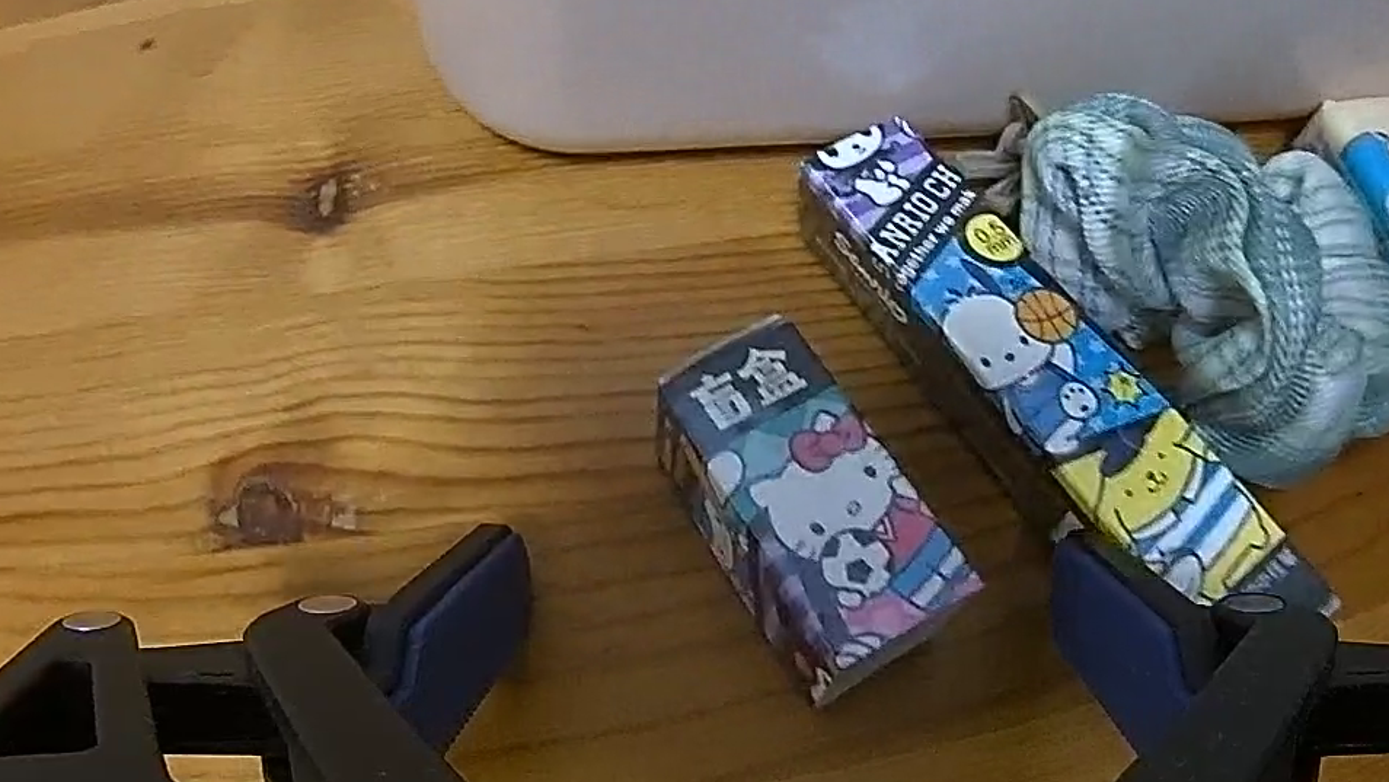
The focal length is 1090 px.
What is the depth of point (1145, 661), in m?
0.111
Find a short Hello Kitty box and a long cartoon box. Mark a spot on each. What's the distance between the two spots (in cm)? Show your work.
Short Hello Kitty box: pixel (805, 507), depth ≈ 14.6 cm
Long cartoon box: pixel (1031, 382), depth ≈ 16.2 cm
Difference across the image ≈ 3.8 cm
Depth difference = 16.2 − 14.6 = 1.6 cm
Total distance = √(difference across the image² + depth difference²) = √(3.8² + 1.6²) = 4.1 cm
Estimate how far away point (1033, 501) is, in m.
0.165
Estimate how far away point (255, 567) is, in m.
0.157
